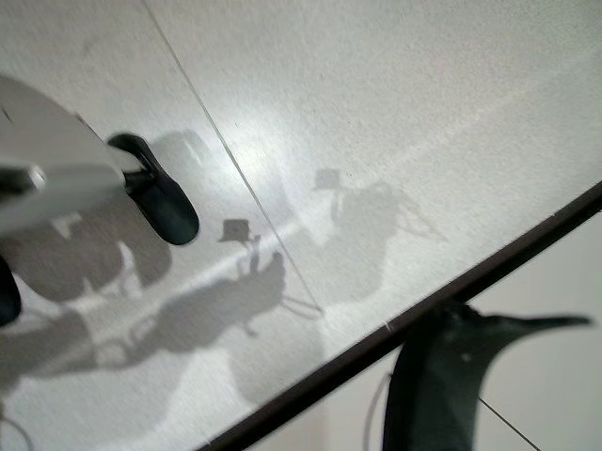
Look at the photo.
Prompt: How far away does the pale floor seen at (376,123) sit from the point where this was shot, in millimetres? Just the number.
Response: 292

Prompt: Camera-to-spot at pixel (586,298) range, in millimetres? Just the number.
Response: 296

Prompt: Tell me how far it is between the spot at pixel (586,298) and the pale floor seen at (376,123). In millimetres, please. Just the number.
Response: 267

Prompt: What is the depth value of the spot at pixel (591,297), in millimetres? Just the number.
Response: 296

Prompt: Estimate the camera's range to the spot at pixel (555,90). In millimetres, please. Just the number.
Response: 306

